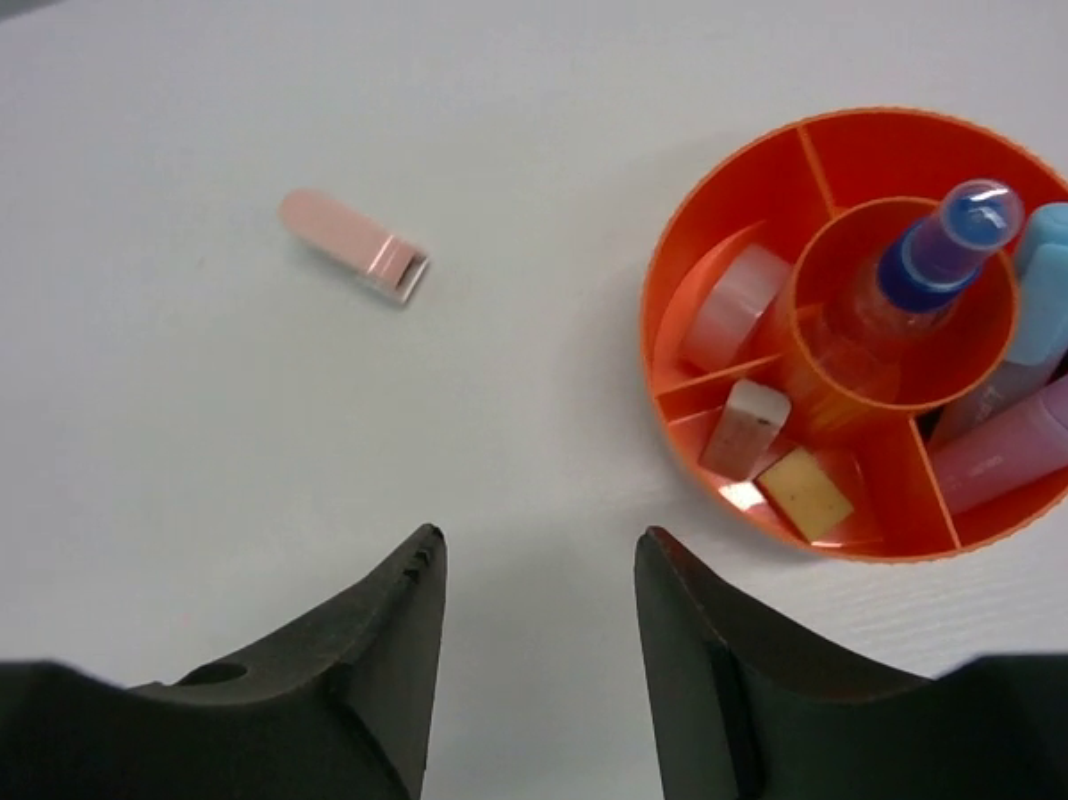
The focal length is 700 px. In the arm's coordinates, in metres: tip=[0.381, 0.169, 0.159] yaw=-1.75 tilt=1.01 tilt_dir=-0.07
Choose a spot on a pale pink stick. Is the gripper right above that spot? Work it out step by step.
Pale pink stick: pixel (1038, 437)
Going straight down, the gripper lands at: (612, 544)
Error right in the picture ≈ 0.135 m
Error up in the picture ≈ 0.029 m
Picture right, in the arm's axes = (cos(yaw), sin(yaw)) = (cos(-1.75), sin(-1.75)) = (-0.178, -0.984)
Picture up, in the arm's axes = (-sin(yaw), cos(yaw)) = (0.984, -0.178)
Move = error right × picture right + error up × picture up = 0.135 × (-0.178, -0.984) + 0.029 × (0.984, -0.178) = (0.005, -0.138) m
Goal = tip + move = (0.381, 0.169) + (0.005, -0.138) = (0.386, 0.031) m
Distance to move = √(0.005² + (-0.138)²) = 0.138 m
Lined up (within 0.02 m)? 0.138 ≥ 0.02, so no
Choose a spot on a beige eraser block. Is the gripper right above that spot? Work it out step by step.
Beige eraser block: pixel (747, 428)
Going straight down, the gripper lands at: (612, 544)
Error right in the picture ≈ 0.054 m
Error up in the picture ≈ 0.038 m
Picture right, in the arm's axes = (cos(yaw), sin(yaw)) = (cos(-1.75), sin(-1.75)) = (-0.178, -0.984)
Picture up, in the arm's axes = (-sin(yaw), cos(yaw)) = (0.984, -0.178)
Move = error right × picture right + error up × picture up = 0.054 × (-0.178, -0.984) + 0.038 × (0.984, -0.178) = (0.028, -0.060) m
Goal = tip + move = (0.381, 0.169) + (0.028, -0.060) = (0.409, 0.109) m
Distance to move = √(0.028² + (-0.060)²) = 0.066 m
Lined up (within 0.02 m)? 0.066 ≥ 0.02, so no
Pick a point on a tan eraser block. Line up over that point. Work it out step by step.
Tan eraser block: pixel (805, 494)
Going straight down, the gripper lands at: (612, 544)
Error right in the picture ≈ 0.076 m
Error up in the picture ≈ 0.017 m
Picture right, in the arm's axes = (cos(yaw), sin(yaw)) = (cos(-1.75), sin(-1.75)) = (-0.178, -0.984)
Picture up, in the arm's axes = (-sin(yaw), cos(yaw)) = (0.984, -0.178)
Move = error right × picture right + error up × picture up = 0.076 × (-0.178, -0.984) + 0.017 × (0.984, -0.178) = (0.003, -0.078) m
Goal = tip + move = (0.381, 0.169) + (0.003, -0.078) = (0.384, 0.091) m
Distance to move = √(0.003² + (-0.078)²) = 0.078 m
Lined up to begin with (within 0.02 m)? 0.078 ≥ 0.02, so no
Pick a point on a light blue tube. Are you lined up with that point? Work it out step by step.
Light blue tube: pixel (1056, 293)
Going straight down, the gripper lands at: (612, 544)
Error right in the picture ≈ 0.131 m
Error up in the picture ≈ 0.063 m
Picture right, in the arm's axes = (cos(yaw), sin(yaw)) = (cos(-1.75), sin(-1.75)) = (-0.178, -0.984)
Picture up, in the arm's axes = (-sin(yaw), cos(yaw)) = (0.984, -0.178)
Move = error right × picture right + error up × picture up = 0.131 × (-0.178, -0.984) + 0.063 × (0.984, -0.178) = (0.039, -0.140) m
Goal = tip + move = (0.381, 0.169) + (0.039, -0.140) = (0.420, 0.029) m
Distance to move = √(0.039² + (-0.140)²) = 0.145 m
Lined up (within 0.02 m)? 0.145 ≥ 0.02, so no
